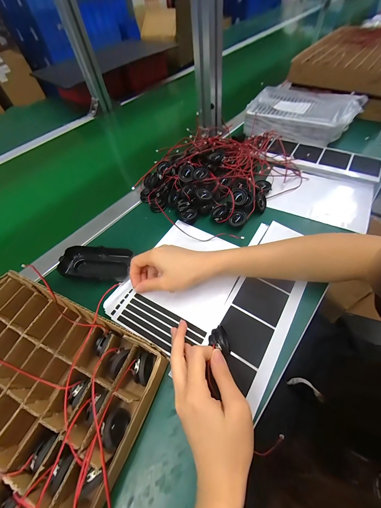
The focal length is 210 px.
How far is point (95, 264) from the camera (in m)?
0.32
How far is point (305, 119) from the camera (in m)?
0.46
